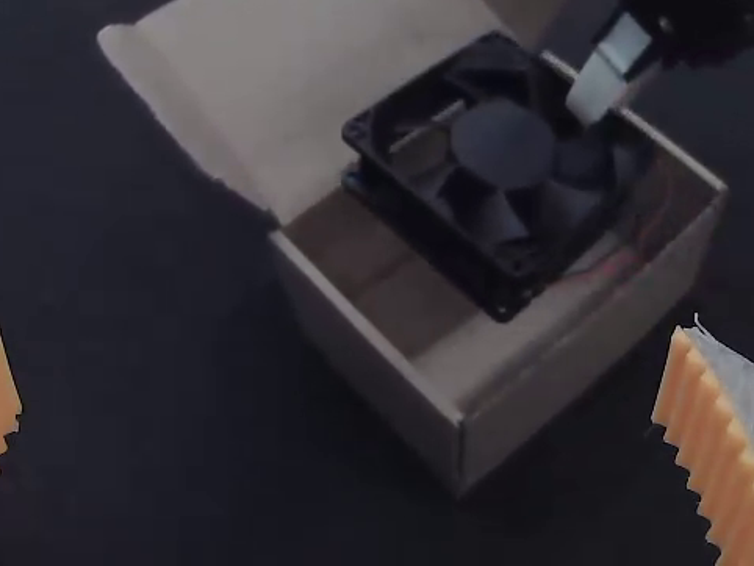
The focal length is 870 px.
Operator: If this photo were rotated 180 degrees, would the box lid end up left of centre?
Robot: no
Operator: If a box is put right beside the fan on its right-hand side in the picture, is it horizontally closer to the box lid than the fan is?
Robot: no
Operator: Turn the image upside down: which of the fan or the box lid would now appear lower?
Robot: the box lid
